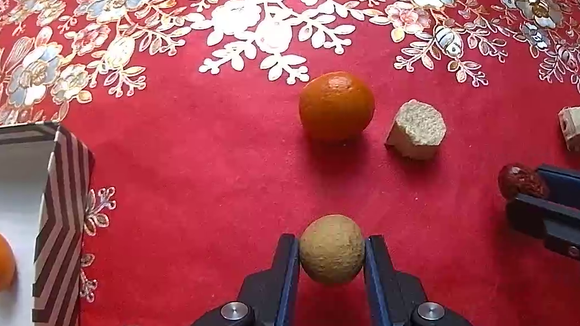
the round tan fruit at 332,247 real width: 2.1 centimeters
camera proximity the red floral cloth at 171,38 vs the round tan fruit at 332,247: the round tan fruit
